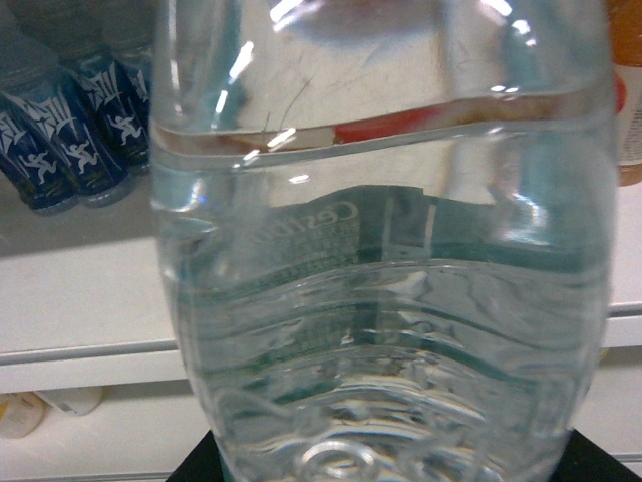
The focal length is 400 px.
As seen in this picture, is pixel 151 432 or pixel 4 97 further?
pixel 151 432

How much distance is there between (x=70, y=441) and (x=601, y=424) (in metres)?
0.732

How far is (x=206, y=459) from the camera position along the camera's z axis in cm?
8.4

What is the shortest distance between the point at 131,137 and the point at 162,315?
0.900 feet

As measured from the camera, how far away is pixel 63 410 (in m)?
0.611

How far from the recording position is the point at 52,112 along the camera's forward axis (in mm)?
411

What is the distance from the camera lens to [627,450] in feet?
1.531

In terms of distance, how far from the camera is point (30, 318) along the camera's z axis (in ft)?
1.181

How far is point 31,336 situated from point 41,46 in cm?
28.7

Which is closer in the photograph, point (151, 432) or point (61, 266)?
point (61, 266)

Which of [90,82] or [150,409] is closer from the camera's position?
[90,82]

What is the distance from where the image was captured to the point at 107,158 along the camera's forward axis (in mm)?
468

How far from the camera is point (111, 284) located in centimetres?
37.4

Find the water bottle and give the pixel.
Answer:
[386,290]

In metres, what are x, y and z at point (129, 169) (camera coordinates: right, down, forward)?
(-0.252, -0.104, 0.505)

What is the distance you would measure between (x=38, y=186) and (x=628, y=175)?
0.613m

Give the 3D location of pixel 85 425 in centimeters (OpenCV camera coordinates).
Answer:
(-37.3, 26.7, 61.0)

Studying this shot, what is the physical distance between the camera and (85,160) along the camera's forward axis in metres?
0.447
